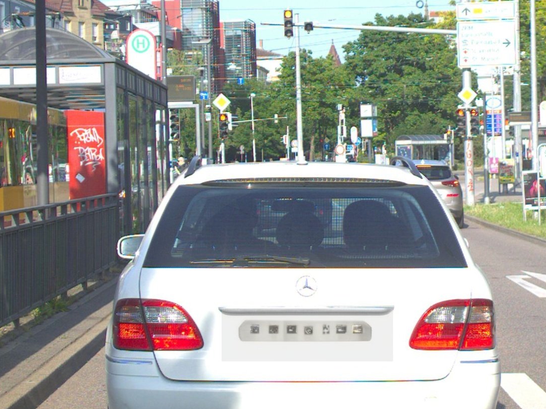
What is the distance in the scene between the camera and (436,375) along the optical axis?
22.7 ft

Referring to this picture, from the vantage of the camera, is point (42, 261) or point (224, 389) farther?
point (42, 261)

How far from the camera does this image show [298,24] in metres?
51.3

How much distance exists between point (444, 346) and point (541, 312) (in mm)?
9971

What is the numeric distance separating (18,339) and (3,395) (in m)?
2.82

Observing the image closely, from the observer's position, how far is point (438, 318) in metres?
6.90

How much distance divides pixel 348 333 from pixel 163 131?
18.3 m

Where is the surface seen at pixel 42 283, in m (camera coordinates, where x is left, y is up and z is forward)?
(1.91, -0.65, 14.33)

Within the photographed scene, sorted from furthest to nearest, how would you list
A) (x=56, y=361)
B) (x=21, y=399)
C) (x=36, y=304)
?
(x=36, y=304) → (x=56, y=361) → (x=21, y=399)

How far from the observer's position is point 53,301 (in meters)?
14.9

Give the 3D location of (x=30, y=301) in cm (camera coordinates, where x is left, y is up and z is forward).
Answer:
(193, -76, 1374)

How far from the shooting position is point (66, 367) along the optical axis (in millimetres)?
11486

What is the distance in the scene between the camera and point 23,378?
35.6 ft

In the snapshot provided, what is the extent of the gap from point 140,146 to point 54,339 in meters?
9.35

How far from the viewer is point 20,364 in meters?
11.6

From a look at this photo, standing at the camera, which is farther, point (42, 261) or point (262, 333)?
point (42, 261)

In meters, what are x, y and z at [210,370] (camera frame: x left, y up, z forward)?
(0.25, -0.66, 6.89)

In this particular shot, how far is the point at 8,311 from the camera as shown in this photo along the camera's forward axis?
12.8 metres

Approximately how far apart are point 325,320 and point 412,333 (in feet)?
1.18

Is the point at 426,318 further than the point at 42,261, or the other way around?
the point at 42,261

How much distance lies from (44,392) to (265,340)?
3691mm

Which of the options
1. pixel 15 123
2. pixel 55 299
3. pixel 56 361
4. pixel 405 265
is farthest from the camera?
pixel 15 123

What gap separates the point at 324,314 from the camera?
6889 millimetres
